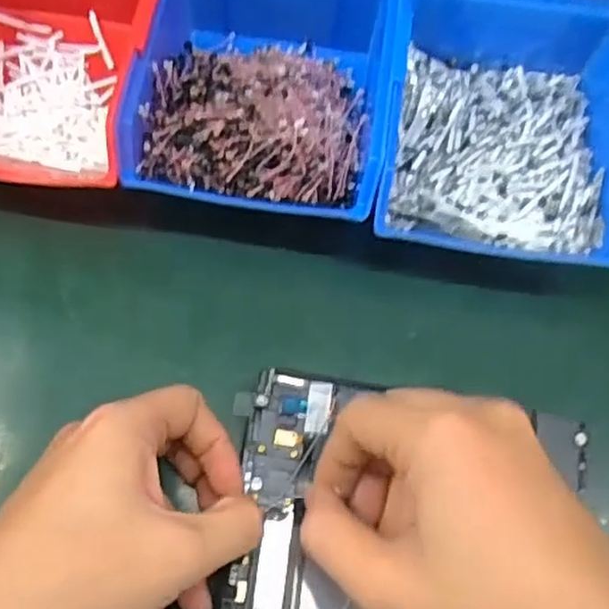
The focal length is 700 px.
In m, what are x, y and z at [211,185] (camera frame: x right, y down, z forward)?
(-0.046, -0.058, 0.344)

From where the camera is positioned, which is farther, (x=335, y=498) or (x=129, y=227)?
(x=129, y=227)

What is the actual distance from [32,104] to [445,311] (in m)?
0.245

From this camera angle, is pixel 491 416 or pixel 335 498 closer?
pixel 491 416

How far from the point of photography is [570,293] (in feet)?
1.220

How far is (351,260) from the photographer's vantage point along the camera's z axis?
374 mm

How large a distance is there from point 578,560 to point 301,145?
0.223 metres

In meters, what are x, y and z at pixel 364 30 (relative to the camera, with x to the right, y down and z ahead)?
(0.033, -0.149, 0.393)

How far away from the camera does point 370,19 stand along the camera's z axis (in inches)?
15.19

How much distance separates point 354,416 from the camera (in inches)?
10.53

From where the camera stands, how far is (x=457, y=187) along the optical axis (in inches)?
14.66

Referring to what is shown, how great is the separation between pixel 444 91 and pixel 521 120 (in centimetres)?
4.4

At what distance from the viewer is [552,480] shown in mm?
236

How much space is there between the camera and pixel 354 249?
14.75 inches

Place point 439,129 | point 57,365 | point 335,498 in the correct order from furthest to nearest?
1. point 439,129
2. point 57,365
3. point 335,498

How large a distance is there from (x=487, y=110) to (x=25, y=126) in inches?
9.67

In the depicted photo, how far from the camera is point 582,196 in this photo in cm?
36.5

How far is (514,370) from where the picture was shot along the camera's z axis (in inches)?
14.13

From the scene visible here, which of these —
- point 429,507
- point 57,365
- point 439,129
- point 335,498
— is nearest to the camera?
point 429,507

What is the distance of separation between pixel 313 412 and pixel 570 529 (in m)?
0.123

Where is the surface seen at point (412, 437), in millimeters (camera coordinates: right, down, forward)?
(36, 45, 238)

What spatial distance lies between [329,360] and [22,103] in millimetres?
215
